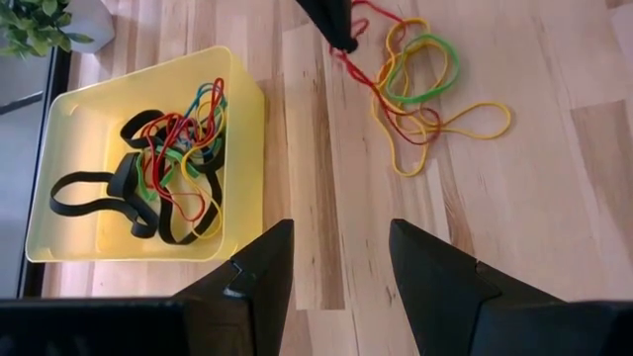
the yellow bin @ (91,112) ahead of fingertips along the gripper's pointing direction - 0.296m
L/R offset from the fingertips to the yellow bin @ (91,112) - left 0.290m
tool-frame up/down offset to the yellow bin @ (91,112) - up 0.002m
